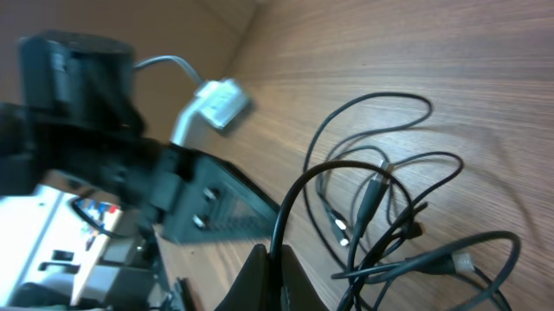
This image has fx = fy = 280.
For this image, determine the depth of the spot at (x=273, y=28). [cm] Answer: 74.5 cm
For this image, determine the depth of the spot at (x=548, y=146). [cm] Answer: 22.5 cm
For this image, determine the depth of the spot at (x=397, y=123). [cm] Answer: 34.1 cm
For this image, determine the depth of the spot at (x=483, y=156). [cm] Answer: 25.7 cm
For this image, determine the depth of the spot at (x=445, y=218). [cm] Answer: 26.2 cm
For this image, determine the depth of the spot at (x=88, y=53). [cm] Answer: 18.7 cm
